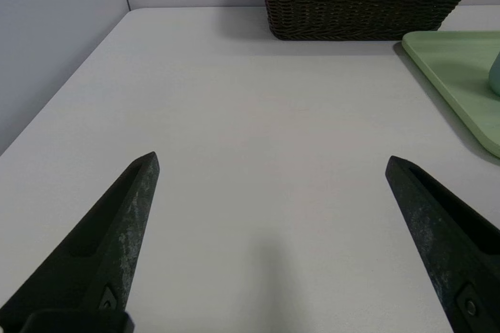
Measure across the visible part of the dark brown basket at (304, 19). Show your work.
Physical span ≈ 23.5 cm
Edges: (268, 20), (443, 20)
Span in the image = 443 - 268 = 175 px
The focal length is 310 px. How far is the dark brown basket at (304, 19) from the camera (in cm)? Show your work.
Distance from the camera = focal length × physical span / span in the image = 310 × 23.5 / 175 = 41.6 cm
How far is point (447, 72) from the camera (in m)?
0.363
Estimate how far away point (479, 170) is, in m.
0.247
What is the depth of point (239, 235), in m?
0.207
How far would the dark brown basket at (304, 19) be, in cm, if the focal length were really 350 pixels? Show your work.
Distance from the camera = focal length × physical span / span in the image = 350 × 23.5 / 175 = 47.0 cm
